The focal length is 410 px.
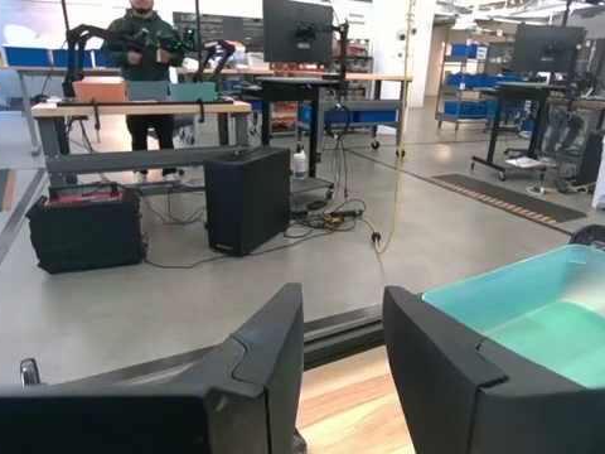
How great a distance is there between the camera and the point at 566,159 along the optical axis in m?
4.17

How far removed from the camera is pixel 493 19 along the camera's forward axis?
5.04m

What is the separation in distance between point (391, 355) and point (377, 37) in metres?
6.21

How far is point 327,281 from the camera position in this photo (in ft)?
7.36

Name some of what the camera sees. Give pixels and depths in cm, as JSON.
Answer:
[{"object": "teal tray", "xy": [567, 314], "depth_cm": 42.9}]

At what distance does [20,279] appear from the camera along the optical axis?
2179 millimetres

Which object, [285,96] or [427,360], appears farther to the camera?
[285,96]

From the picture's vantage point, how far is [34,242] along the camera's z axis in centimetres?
210.8

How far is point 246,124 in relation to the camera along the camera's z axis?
2.74 metres

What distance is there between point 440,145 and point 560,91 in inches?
69.56

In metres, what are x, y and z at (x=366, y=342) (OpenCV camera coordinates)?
(0.058, 0.106, 0.373)

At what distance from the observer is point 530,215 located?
10.765ft

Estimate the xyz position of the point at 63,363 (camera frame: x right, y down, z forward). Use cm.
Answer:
(-93.7, 53.7, 159.1)

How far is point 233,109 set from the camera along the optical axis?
2110 mm

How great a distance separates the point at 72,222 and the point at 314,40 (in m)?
2.10

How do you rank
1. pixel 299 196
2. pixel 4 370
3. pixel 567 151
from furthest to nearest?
pixel 567 151 → pixel 299 196 → pixel 4 370

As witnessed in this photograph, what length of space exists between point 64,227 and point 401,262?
188.3cm

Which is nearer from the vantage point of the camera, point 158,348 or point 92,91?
point 158,348
